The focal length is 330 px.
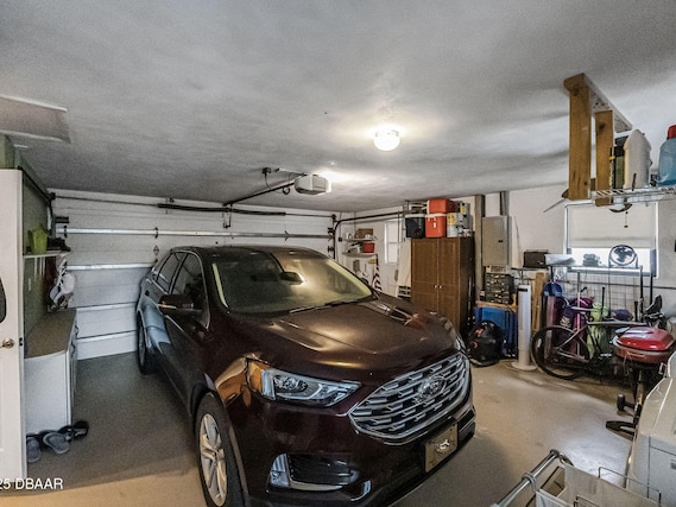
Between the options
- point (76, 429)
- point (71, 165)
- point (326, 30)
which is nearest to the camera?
point (326, 30)

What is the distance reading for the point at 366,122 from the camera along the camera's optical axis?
220 cm

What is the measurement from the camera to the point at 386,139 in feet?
7.65

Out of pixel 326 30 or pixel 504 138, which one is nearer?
pixel 326 30

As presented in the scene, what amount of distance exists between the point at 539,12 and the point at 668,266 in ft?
13.9

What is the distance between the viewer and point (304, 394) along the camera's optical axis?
5.11 ft

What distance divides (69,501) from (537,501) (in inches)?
104

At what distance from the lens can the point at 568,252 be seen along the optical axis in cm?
454

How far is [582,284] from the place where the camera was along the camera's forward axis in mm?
4386

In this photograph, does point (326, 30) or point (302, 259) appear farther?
point (302, 259)

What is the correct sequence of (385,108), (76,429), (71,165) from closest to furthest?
(385,108) → (76,429) → (71,165)

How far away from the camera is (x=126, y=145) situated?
2.71m

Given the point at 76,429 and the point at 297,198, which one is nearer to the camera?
the point at 76,429

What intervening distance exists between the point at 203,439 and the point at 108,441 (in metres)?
1.31

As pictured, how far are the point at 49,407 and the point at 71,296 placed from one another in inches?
91.0

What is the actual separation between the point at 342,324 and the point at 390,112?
4.43 feet

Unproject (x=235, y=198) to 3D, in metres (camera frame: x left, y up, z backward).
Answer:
(1.70, 0.91, -5.52)

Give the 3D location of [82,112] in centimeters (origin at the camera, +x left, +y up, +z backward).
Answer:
(156, 87, -205)

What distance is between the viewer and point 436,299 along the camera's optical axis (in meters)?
5.59

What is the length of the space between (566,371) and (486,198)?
2785 mm

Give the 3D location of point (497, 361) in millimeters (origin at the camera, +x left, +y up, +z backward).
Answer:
(-2261, -1531, -4574)

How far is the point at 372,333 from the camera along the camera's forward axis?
1895mm

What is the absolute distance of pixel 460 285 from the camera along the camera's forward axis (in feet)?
17.3
